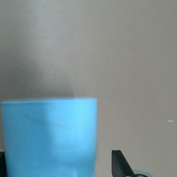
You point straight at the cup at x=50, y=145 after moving 0.4 cm left and 3.0 cm up.
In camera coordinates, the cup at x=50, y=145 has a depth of 12.3 cm.
